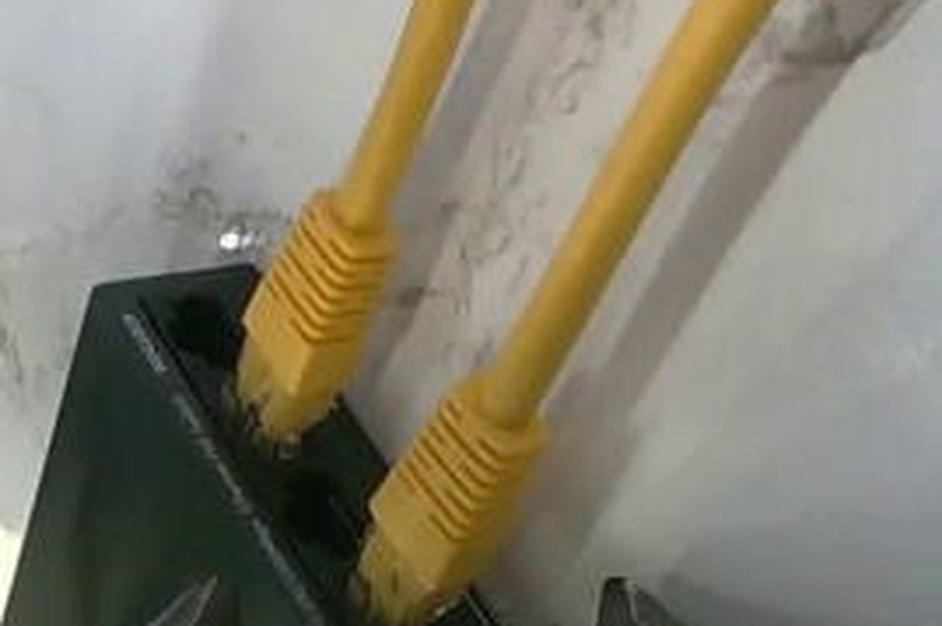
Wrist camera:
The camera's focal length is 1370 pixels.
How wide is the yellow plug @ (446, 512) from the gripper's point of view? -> 1.5 cm
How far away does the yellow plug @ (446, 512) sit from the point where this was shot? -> 15.0 cm
